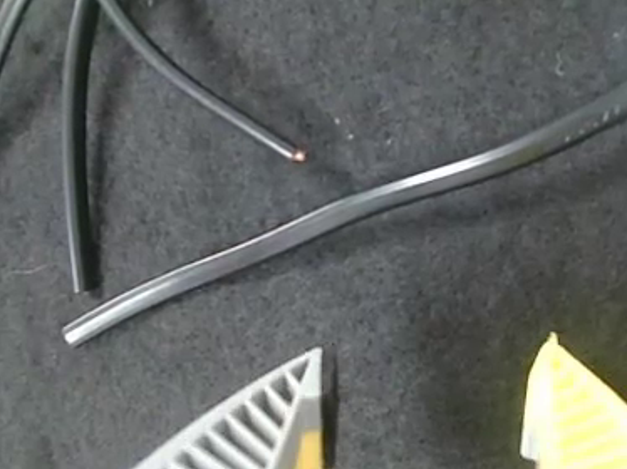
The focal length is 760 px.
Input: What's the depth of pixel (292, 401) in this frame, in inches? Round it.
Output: 4 in
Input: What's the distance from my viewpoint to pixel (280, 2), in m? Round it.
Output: 0.15 m
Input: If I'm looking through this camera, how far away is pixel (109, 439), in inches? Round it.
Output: 6 in
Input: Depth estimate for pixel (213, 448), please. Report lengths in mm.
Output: 99 mm
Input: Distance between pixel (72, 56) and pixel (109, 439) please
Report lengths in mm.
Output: 79 mm
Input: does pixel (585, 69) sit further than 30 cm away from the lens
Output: no
